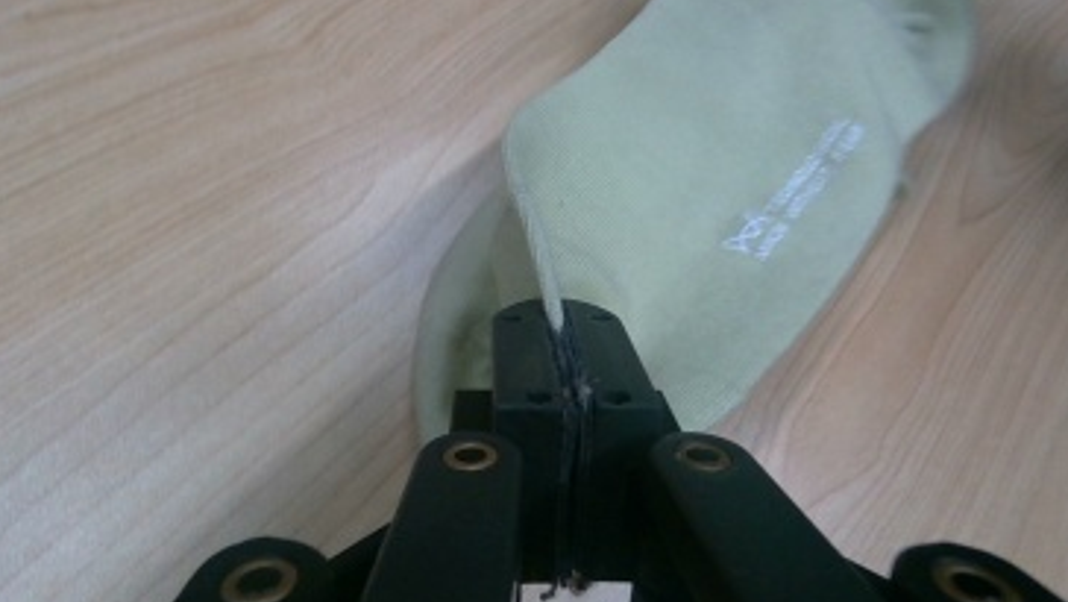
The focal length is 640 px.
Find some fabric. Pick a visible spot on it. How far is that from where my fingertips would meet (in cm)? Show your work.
Where the fingertips would meet: at (544, 377), depth ≈ 11.4 cm
Fabric: at (690, 204), depth ≈ 16.0 cm
Forward = object depth − fingertip depth = 16.0 − 11.4 = 4.6 cm
Right of the fingertips ≈ 4.1 cm
Down from the fingertips ≈ -4.1 cm
Distance = √(forward² + right² + down²) = √(4.6² + 4.1² + (-4.1)²) = 7.4 cm
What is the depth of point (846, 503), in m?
0.153
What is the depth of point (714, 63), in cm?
17.2
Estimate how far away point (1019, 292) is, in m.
0.196
